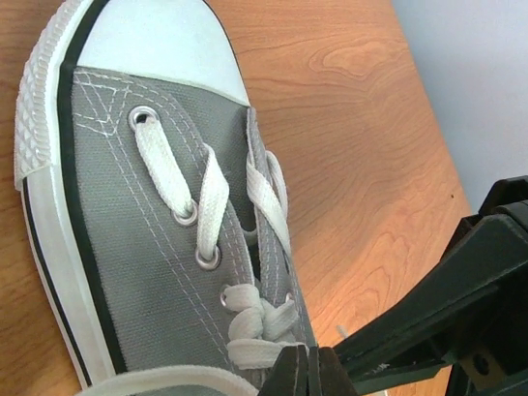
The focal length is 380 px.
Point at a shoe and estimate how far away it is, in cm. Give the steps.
Position in the image: (151, 186)
Edges: (29, 232), (287, 231)
Span in pixels = sqrt((287 - 29)^2 + (232 - 231)^2) = 258 px
True span: about 8.0 cm
Distance = focal length * true span / span in pixels = 380 * 8.0 / 258 = 11.8 cm
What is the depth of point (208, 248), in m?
0.126
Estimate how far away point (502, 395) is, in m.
0.087
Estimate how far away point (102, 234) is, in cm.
11.6
